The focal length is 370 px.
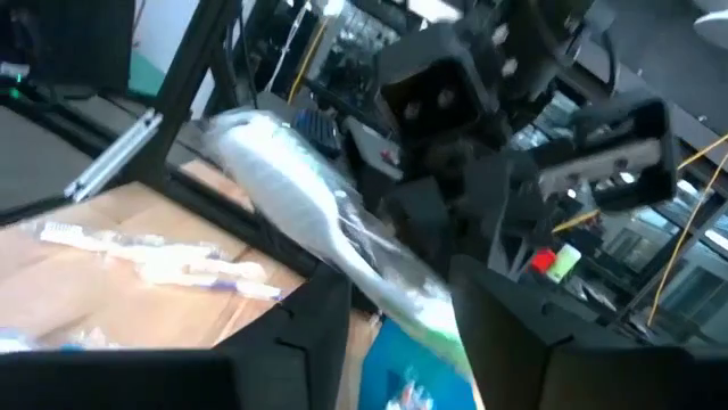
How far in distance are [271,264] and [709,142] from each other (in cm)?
393.7

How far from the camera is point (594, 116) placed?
0.161 meters

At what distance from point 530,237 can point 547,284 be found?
2.461 m

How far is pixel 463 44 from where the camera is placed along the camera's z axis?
0.559ft

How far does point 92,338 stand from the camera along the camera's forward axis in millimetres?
309

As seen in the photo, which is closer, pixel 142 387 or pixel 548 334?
pixel 142 387

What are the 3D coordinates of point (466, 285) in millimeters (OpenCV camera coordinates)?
(23, 20, 90)

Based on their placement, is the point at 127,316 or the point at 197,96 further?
the point at 197,96

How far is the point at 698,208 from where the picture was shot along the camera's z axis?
3.279 metres

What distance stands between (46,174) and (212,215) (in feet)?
0.666

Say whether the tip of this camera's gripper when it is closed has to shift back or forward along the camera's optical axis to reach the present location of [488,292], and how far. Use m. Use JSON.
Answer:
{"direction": "back", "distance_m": 0.030}

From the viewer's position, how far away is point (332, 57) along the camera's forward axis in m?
3.403

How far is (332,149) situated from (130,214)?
66.3cm

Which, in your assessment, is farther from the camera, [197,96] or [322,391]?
[197,96]

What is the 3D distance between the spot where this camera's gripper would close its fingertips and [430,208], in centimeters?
6.8

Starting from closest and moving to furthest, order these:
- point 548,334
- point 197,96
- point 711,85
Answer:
1. point 548,334
2. point 197,96
3. point 711,85

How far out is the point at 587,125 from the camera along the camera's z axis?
16.4cm

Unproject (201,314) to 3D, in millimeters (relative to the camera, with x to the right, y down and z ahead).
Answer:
(-186, 121, 401)

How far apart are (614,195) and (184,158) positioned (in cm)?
67.1

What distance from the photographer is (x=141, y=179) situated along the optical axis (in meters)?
0.552

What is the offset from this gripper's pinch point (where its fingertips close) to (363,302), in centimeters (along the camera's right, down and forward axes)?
(-2.2, 13.7, 47.8)

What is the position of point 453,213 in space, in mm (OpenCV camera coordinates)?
(38, 4, 171)

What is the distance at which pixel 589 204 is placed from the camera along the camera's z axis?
0.612 ft

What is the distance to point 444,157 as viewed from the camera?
0.191m

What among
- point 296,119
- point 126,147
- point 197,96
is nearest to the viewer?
point 126,147

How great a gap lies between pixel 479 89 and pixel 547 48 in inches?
2.72

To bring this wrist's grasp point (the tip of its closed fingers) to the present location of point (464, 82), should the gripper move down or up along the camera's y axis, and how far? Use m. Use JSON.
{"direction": "up", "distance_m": 0.075}
